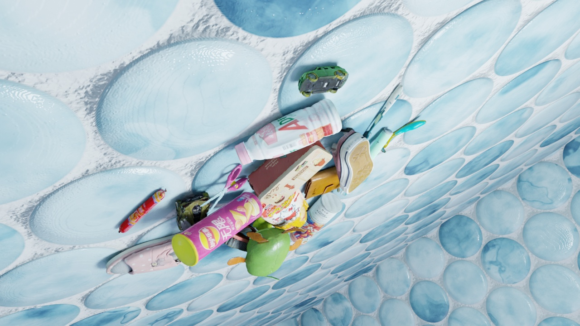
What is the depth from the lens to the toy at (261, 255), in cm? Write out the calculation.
Edge pixels: (227, 264), (305, 230)
Actual size parallel to the image plane ≈ 22.7 cm
Size in the image = √((305 − 227)² + (264 − 230)²) = 85 px
Focal length ≈ 420 px
Depth = focal length × actual size / size in the image = 420 × 22.7 / 85 = 112.2 cm
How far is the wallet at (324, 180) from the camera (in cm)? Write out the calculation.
Edge pixels: (304, 191), (338, 179)
Actual size parallel to the image plane ≈ 9.7 cm
Size in the image = √((338 − 304)² + (191 − 179)²) = 36 px
Depth = focal length × actual size / size in the image = 420 × 9.7 / 36 = 113.2 cm
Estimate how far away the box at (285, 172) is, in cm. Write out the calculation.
Edge pixels: (255, 193), (323, 146)
Actual size parallel to the image plane ≈ 17.5 cm
Size in the image = √((323 − 255)² + (193 − 146)²) = 83 px
Depth = focal length × actual size / size in the image = 420 × 17.5 / 83 = 88.6 cm
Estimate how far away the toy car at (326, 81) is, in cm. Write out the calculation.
Edge pixels: (297, 84), (348, 76)
Actual size parallel to the image plane ≈ 8.4 cm
Size in the image = √((348 − 297)² + (84 − 76)²) = 52 px
Depth = focal length × actual size / size in the image = 420 × 8.4 / 52 = 67.8 cm
